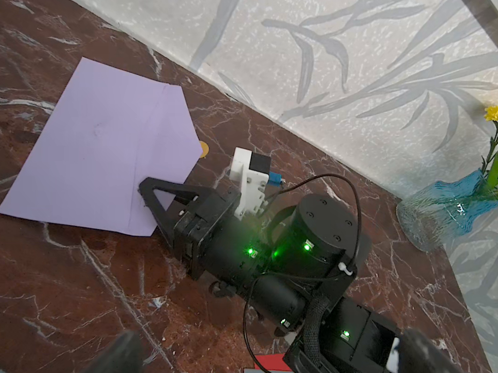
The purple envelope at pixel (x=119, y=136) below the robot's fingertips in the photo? no
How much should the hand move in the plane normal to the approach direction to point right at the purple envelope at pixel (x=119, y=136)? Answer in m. left: 0.183, down: 0.048
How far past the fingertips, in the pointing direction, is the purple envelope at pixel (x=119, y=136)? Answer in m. 0.295
